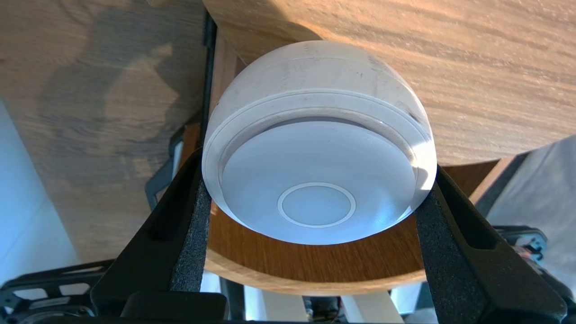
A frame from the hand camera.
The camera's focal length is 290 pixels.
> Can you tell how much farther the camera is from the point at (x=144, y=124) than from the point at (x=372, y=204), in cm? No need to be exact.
68 centimetres
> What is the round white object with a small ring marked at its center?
A white domed puck-like device
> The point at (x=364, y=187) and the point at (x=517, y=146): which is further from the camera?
The point at (x=517, y=146)
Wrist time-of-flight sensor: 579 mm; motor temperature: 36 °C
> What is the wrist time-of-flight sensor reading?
The wrist time-of-flight sensor reads 579 mm.
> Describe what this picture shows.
A gripper with dark fingers holds a round white domed object above wooden furniture with a curved edge.
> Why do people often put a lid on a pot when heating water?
A lid traps heat and steam, so the water boils faster.
